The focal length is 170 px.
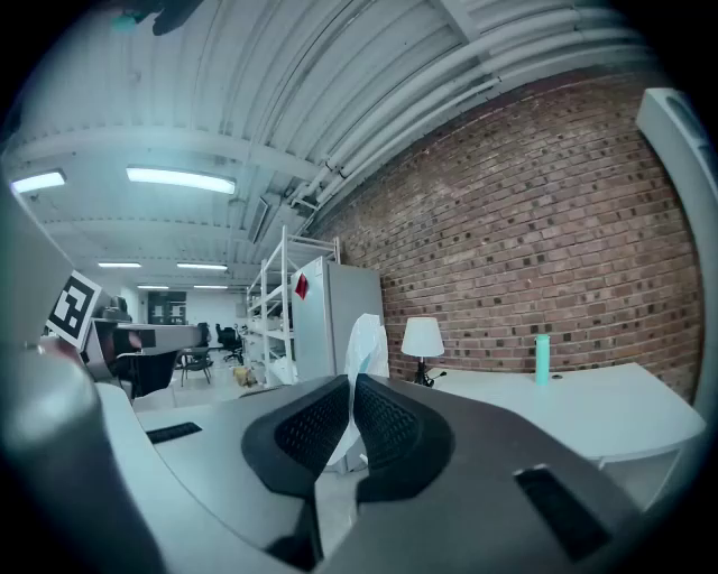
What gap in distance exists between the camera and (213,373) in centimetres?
276.0

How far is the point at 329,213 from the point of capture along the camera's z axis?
2153mm

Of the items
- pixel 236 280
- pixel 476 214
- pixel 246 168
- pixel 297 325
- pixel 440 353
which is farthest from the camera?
pixel 236 280

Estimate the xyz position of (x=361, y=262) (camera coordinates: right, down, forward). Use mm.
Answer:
(49, -266, 1651)

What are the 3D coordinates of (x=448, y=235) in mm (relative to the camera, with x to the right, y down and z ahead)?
(610, -361, 1027)

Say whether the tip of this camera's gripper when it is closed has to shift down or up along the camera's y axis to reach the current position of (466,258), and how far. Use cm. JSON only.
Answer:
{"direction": "up", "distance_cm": 25.0}

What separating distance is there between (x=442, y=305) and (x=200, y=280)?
578.4 cm

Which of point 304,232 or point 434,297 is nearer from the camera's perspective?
point 434,297

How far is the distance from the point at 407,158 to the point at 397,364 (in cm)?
177.3

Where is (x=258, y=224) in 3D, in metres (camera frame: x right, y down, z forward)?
(-1.488, -0.990, 2.274)

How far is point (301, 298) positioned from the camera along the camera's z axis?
3.954 ft

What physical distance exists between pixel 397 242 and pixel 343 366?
101.1 centimetres

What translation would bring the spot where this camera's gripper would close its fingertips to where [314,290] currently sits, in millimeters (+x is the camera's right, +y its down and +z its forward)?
(-261, -47, 955)

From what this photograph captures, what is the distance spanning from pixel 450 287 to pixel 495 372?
588 mm

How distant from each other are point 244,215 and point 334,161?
6.591 feet

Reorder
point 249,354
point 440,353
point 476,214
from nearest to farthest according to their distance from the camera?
point 440,353
point 476,214
point 249,354

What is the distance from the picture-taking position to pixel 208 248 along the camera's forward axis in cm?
312.8

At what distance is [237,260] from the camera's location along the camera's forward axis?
4.021 m

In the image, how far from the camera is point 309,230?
256.5 centimetres

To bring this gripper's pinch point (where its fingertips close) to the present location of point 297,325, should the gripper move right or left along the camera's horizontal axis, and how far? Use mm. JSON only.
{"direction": "left", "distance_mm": 446}

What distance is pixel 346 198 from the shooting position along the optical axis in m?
1.882

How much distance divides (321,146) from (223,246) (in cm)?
318.7

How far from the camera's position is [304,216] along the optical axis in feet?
7.221

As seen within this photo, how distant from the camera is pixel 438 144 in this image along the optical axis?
102.9 cm

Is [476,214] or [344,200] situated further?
[344,200]

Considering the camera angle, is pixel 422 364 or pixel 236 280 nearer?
pixel 422 364

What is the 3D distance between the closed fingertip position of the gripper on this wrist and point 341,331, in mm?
958
